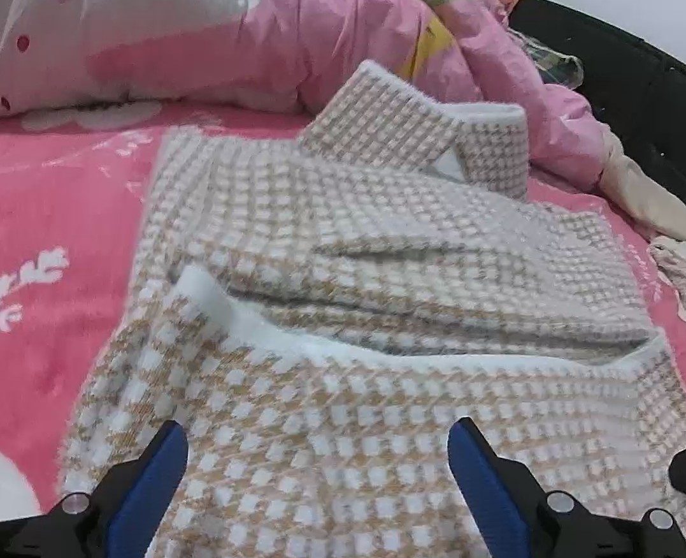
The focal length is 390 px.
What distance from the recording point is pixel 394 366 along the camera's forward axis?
176 mm

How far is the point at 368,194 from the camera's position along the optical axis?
10.68 inches

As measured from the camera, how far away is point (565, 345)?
22.6cm

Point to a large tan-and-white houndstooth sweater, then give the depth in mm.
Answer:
(367, 326), 197 mm

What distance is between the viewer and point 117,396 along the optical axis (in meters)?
0.14

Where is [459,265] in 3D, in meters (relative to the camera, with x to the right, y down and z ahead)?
(0.073, -0.009, 0.237)

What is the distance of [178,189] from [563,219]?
0.37 m

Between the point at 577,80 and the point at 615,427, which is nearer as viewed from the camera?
the point at 615,427

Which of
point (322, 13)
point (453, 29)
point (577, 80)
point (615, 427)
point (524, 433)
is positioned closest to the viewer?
point (524, 433)

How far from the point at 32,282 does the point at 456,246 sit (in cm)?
26.4

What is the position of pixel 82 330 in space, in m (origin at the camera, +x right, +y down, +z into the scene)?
(-0.138, 0.024, 0.174)

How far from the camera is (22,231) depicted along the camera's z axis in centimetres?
20.7

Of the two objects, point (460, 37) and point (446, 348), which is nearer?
point (446, 348)

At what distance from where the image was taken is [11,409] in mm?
129

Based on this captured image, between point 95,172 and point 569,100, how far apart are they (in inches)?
30.85

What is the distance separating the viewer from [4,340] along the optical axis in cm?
15.2

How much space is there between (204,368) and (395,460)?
0.290 feet

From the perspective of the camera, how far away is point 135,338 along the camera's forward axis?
150mm
